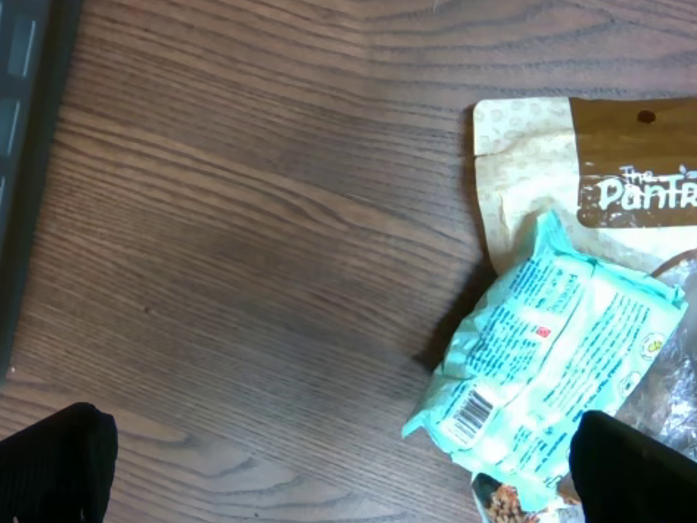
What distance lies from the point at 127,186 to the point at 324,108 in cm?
11.9

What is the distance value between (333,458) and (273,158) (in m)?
0.174

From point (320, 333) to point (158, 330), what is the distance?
0.314 feet

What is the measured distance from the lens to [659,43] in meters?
0.233

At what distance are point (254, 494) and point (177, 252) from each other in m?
0.151

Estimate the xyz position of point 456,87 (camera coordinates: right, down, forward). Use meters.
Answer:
(0.054, -0.088, 0.243)

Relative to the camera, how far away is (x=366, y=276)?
0.261 meters

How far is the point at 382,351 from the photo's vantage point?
10.46 inches

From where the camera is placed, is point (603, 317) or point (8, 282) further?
point (8, 282)

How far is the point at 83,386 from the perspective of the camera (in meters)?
0.285

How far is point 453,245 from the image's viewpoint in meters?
0.254

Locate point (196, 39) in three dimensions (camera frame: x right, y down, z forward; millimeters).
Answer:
(-80, -118, 251)

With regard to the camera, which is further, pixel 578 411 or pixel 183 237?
pixel 183 237

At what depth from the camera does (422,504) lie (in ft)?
0.905

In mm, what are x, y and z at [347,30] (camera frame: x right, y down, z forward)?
(-1, -118, 244)

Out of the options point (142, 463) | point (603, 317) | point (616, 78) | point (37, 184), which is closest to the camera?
point (603, 317)

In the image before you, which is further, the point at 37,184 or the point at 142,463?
the point at 142,463

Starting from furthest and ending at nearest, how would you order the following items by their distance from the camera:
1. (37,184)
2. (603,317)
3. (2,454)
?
(37,184), (603,317), (2,454)

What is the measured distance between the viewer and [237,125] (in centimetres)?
25.6

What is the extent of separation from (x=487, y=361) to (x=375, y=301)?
0.238 ft

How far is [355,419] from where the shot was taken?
272 mm

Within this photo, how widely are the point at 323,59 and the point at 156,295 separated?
16.0cm

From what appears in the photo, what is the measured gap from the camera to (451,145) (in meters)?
0.247
